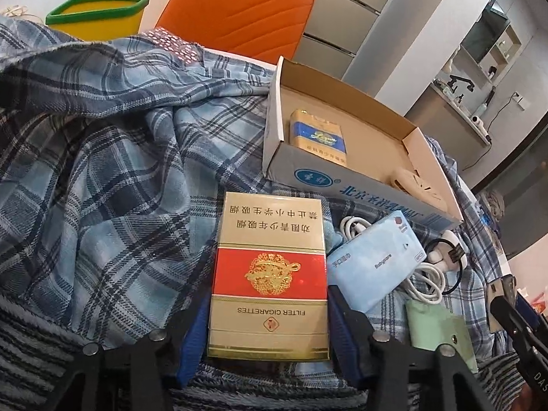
More than 2.3 centimetres wide: is that true of the box at column 268, row 311?
Yes
